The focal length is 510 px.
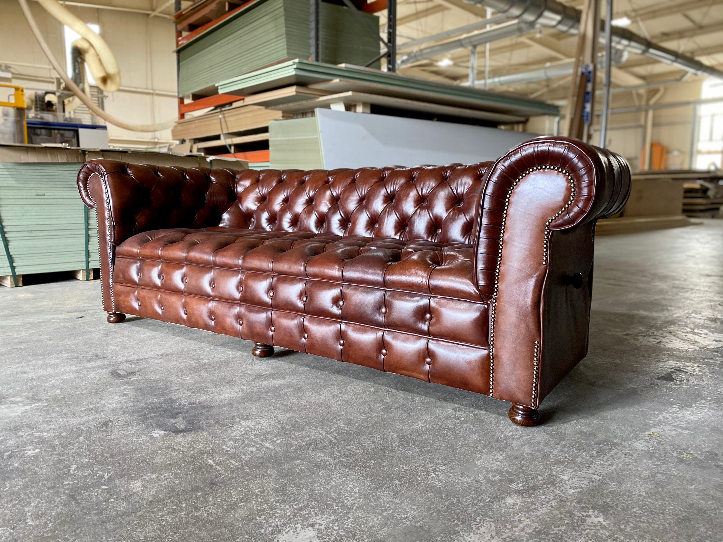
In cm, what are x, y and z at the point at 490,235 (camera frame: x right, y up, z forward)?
(39, 11, 154)

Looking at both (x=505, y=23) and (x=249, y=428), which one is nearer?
(x=249, y=428)

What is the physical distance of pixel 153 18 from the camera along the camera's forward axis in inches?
540

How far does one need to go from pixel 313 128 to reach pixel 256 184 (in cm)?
123

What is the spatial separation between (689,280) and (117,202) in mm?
4095

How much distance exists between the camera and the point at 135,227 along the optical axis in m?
2.71

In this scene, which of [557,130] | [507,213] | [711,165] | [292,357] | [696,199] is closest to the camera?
[507,213]

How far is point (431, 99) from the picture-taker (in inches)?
186

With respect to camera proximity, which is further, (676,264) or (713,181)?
(713,181)

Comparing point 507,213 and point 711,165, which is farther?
point 711,165

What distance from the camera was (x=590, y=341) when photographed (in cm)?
244

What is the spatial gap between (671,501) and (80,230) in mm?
3863

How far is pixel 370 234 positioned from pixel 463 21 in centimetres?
1106

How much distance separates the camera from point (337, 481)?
125cm

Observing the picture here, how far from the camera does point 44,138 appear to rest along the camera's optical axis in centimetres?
579

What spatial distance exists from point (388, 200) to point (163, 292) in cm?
117

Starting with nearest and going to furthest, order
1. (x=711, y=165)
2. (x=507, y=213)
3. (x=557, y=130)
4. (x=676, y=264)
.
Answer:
(x=507, y=213) < (x=676, y=264) < (x=557, y=130) < (x=711, y=165)

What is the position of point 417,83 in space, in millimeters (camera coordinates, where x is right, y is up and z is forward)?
(480, 1592, 4359)

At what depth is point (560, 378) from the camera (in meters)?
1.69

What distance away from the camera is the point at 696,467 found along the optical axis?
132 cm

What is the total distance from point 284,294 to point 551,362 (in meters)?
1.00

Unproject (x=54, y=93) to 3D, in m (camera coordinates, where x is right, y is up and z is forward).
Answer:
(-3.88, 2.24, 6.47)

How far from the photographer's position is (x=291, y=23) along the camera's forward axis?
455cm
